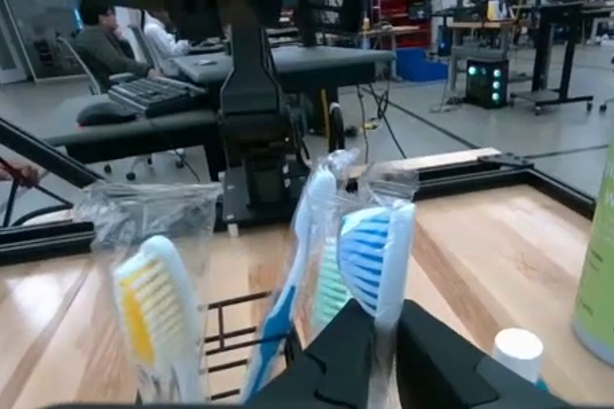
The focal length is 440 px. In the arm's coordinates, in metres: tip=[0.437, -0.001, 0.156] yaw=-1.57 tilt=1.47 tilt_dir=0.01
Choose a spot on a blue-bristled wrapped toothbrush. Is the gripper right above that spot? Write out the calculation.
Blue-bristled wrapped toothbrush: at (373, 261)
Where the gripper would land: (381, 315)
Offset right in the image: about -0.001 m
Offset up in the image: about -0.006 m (measured parallel to the ground, though from here the point appears above the landing spot)
Image right, in the arm's axes = (cos(yaw), sin(yaw)) = (cos(-1.57), sin(-1.57)) = (0.001, -1.000)
Image up, in the arm's axes = (-sin(yaw), cos(yaw)) = (1.000, 0.001)
Move = offset right * image right + offset up * image up = -0.001 * (0.001, -1.000) + (-0.006) * (1.000, 0.001) = (-0.006, 0.001) m
Target = tip + move = (0.437, -0.001) + (-0.006, 0.001) = (0.431, 0.000) m
Distance to move = sqrt((-0.006)^2 + 0.001^2) = 0.006 m
Lined up (within 0.02 m)? 0.006 < 0.02, so yes
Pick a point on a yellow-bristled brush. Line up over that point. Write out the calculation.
Yellow-bristled brush: at (159, 314)
Where the gripper would land: (381, 315)
Offset right in the image: about -0.052 m
Offset up in the image: about -0.007 m
Image right, in the arm's axes = (cos(yaw), sin(yaw)) = (cos(-1.57), sin(-1.57)) = (0.001, -1.000)
Image up, in the arm's axes = (-sin(yaw), cos(yaw)) = (1.000, 0.001)
Move = offset right * image right + offset up * image up = -0.052 * (0.001, -1.000) + (-0.007) * (1.000, 0.001) = (-0.007, 0.052) m
Target = tip + move = (0.437, -0.001) + (-0.007, 0.052) = (0.430, 0.051) m
Distance to move = sqrt((-0.007)^2 + 0.052^2) = 0.052 m
Lined up before moving (within 0.02 m)? 0.052 >= 0.02, so no
